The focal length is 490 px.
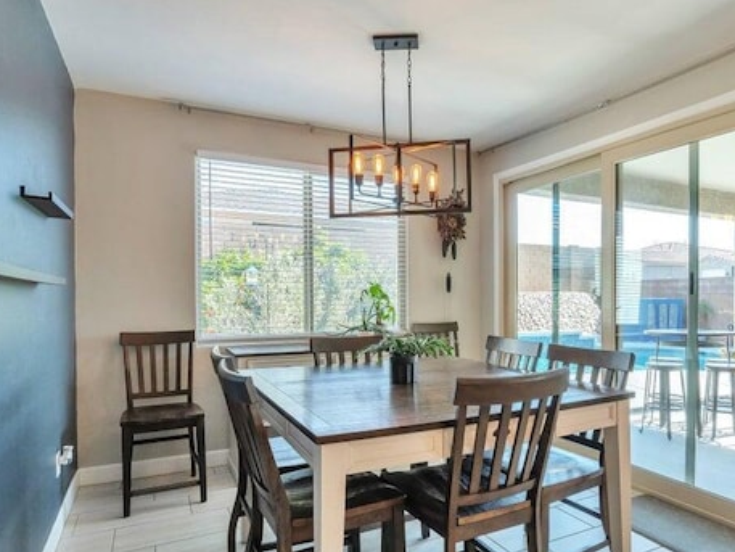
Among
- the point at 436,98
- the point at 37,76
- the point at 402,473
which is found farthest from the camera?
the point at 436,98

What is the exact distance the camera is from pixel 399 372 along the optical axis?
2302 mm

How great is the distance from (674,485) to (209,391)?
127 inches

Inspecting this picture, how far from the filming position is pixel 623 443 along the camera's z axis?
1932 millimetres

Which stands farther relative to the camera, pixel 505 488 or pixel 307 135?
pixel 307 135

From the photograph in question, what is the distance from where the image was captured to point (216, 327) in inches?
151

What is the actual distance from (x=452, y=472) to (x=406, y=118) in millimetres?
3082

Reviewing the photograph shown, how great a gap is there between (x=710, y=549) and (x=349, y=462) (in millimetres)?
2094

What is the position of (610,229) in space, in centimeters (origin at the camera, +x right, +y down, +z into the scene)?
(175, -33, 344)

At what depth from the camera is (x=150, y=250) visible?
3656 millimetres

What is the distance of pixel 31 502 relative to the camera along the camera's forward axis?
2.13 metres

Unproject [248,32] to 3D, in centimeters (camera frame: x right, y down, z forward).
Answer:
(-62, -128, 269)

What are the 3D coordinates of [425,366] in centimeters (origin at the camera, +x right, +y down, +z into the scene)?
(35, 53, 286)

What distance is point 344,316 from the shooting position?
4.23 metres

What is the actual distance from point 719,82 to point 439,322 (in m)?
2.74

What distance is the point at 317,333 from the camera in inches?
162

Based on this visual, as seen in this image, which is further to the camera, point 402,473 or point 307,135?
point 307,135

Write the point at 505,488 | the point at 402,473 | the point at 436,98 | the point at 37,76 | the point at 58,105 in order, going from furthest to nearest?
the point at 436,98
the point at 58,105
the point at 37,76
the point at 402,473
the point at 505,488

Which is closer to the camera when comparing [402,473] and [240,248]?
[402,473]

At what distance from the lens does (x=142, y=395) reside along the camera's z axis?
3.39 m

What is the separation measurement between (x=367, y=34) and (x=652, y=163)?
2.03m

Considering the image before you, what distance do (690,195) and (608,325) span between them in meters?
1.04

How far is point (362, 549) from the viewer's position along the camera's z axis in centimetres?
250
